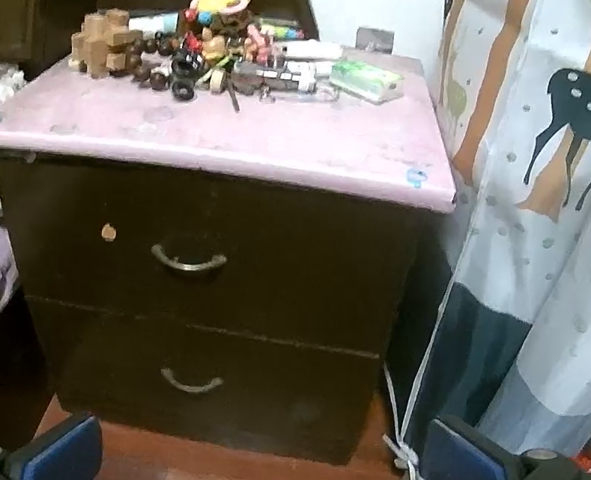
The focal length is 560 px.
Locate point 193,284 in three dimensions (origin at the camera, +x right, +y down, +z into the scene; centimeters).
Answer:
(-10.6, 4.5, 57.2)

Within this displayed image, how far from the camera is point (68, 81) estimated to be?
1.942 ft

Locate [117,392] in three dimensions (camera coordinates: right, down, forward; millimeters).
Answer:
(-243, 205, 714)

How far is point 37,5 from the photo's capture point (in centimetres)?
59.8

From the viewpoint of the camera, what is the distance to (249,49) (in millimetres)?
590

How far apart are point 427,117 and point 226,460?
54.2cm

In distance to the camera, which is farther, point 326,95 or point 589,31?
point 326,95

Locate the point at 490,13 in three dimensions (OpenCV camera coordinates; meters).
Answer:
(0.173, -0.204, 0.448)

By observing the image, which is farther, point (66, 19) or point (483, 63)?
point (66, 19)

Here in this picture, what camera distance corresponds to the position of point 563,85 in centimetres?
38.6

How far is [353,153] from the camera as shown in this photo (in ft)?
1.649

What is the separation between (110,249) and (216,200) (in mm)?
137

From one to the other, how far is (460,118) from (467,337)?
0.214 m

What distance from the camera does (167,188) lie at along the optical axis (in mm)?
503

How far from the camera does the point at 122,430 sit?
77.4 centimetres

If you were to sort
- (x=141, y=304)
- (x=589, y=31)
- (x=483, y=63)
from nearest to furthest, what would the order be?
(x=589, y=31) < (x=483, y=63) < (x=141, y=304)

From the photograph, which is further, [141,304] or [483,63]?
[141,304]

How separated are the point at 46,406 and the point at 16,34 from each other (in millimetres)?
550

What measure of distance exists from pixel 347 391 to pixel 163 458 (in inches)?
11.91

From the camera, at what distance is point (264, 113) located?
21.69 inches

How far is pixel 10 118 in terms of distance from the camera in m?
0.509

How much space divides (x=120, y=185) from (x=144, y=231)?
5.5cm

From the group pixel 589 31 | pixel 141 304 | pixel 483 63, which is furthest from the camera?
pixel 141 304
